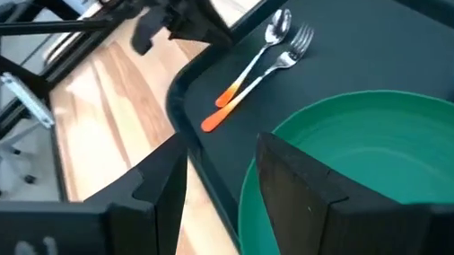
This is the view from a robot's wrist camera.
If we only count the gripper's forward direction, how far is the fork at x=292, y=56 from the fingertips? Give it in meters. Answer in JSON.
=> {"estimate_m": 0.326}
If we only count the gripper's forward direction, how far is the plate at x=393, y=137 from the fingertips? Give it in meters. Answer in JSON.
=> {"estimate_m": 0.174}
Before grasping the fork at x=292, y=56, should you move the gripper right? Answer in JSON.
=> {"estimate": true}
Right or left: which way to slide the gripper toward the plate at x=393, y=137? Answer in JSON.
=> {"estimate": "right"}
